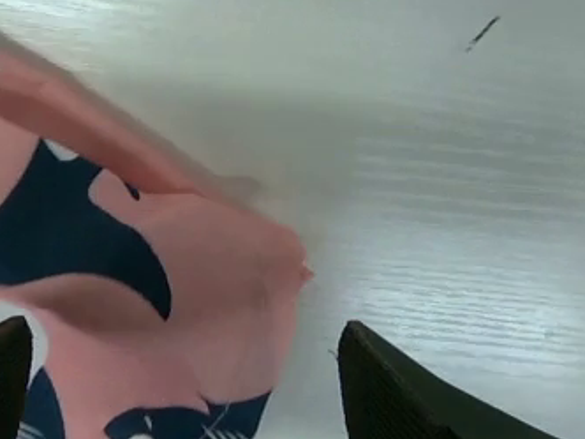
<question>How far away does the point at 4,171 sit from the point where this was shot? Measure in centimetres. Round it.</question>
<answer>roughly 15 centimetres</answer>
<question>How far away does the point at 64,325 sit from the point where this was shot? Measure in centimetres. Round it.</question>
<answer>roughly 17 centimetres</answer>
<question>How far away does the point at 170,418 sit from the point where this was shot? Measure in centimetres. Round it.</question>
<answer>roughly 19 centimetres</answer>
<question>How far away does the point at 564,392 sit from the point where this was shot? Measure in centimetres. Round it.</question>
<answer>roughly 21 centimetres</answer>
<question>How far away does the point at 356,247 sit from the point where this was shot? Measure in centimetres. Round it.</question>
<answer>roughly 19 centimetres</answer>
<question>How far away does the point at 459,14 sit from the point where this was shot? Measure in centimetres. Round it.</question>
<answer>roughly 17 centimetres</answer>
